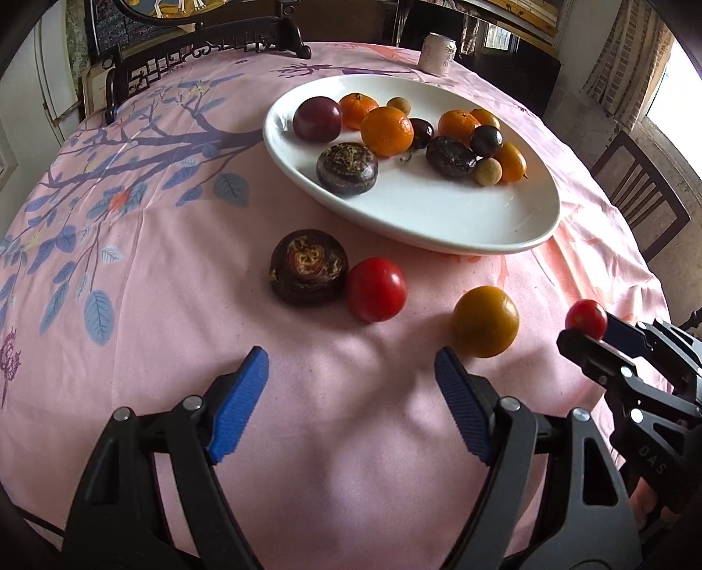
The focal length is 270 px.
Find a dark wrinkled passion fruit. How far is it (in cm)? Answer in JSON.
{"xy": [308, 272], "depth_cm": 12.5}
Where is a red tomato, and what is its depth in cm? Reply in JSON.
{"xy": [376, 287], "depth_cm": 11.9}
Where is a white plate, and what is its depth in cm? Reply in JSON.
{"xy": [413, 204], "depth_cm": 17.4}
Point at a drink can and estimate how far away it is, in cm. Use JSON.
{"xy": [435, 58], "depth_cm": 36.7}
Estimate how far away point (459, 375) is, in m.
0.09
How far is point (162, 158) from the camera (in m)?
0.19
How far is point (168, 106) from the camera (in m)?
0.25
